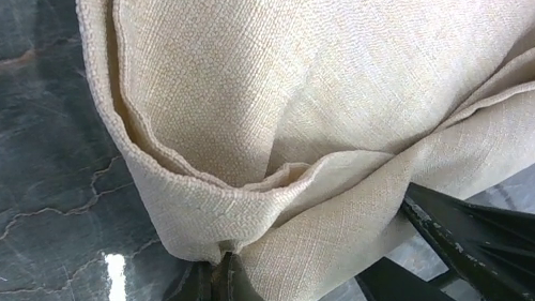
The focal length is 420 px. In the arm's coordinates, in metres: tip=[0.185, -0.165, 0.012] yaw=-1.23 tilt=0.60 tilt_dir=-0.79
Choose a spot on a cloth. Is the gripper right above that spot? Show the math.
Cloth: pixel (276, 93)
Spot straight below the gripper: (205, 251)
Gap right in the picture ≈ 0.024 m
Gap up in the picture ≈ 0.057 m
Picture right, in the arm's axes = (cos(yaw), sin(yaw)) = (cos(-1.23), sin(-1.23)) = (0.334, -0.942)
Picture up, in the arm's axes = (-sin(yaw), cos(yaw)) = (0.942, 0.334)
Move = gap right × picture right + gap up × picture up = 0.024 × (0.334, -0.942) + 0.057 × (0.942, 0.334) = (0.062, -0.004) m
Goal = tip + move = (0.185, -0.165) + (0.062, -0.004) = (0.247, -0.169) m
Distance to move = √(0.062² + (-0.004)²) = 0.062 m
Lined up (within 0.02 m)? 0.062 ≥ 0.02, so no
